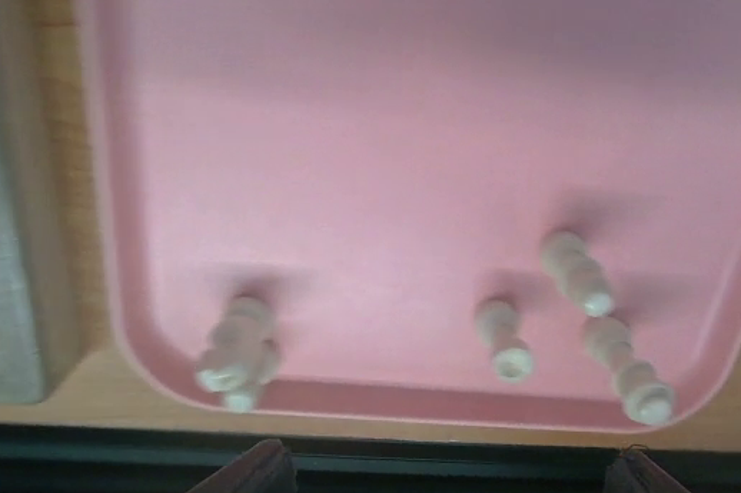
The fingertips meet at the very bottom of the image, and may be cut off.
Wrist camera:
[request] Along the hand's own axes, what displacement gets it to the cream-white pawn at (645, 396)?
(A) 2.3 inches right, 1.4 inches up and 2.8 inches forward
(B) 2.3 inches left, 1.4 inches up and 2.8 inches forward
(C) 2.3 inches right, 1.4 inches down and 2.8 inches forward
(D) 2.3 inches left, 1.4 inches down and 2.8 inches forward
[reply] (C) 2.3 inches right, 1.4 inches down and 2.8 inches forward
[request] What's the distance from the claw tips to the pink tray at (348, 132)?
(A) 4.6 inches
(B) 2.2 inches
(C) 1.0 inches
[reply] (A) 4.6 inches
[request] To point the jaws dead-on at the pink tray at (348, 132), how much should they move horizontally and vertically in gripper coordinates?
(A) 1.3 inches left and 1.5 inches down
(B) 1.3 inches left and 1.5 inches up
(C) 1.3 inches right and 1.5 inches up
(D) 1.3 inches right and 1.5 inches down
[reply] (B) 1.3 inches left and 1.5 inches up
